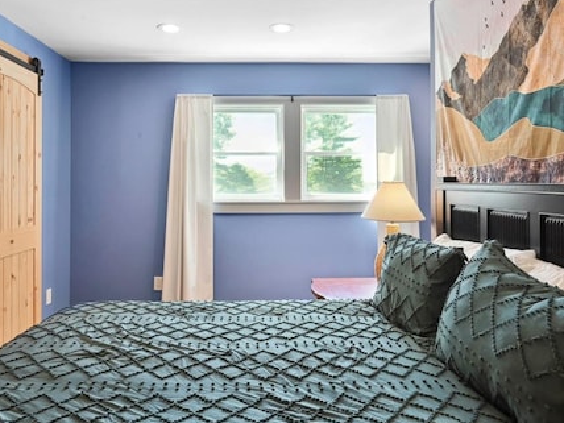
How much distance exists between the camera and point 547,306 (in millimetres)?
1140

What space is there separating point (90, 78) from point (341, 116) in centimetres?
238

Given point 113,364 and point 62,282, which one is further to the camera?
point 62,282

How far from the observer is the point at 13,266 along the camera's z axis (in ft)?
9.57

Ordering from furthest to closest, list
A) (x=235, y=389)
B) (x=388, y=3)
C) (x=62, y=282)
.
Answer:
1. (x=62, y=282)
2. (x=388, y=3)
3. (x=235, y=389)

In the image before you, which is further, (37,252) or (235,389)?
(37,252)

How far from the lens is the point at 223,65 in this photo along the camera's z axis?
400 cm

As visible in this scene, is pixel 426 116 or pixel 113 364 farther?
pixel 426 116

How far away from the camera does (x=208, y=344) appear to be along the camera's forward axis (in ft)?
5.28

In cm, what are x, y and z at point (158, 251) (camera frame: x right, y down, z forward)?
(-114, 36, 405)

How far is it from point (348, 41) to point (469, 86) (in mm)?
1535

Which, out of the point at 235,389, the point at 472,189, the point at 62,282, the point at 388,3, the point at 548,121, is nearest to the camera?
the point at 235,389

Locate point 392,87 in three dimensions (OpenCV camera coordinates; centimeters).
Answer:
(101, -116, 414)

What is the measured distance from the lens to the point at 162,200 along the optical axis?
4.03 meters

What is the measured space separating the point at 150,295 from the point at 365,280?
1.95 m

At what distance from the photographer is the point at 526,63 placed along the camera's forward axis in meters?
1.78

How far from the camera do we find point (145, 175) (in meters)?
4.00

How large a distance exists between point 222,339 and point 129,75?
3086mm

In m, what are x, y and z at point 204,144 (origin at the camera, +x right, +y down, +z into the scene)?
(-0.70, -0.61, 3.94)

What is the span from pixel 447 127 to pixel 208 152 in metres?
2.16

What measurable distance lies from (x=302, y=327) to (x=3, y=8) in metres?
2.70

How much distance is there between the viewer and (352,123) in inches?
165

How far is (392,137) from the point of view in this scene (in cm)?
410
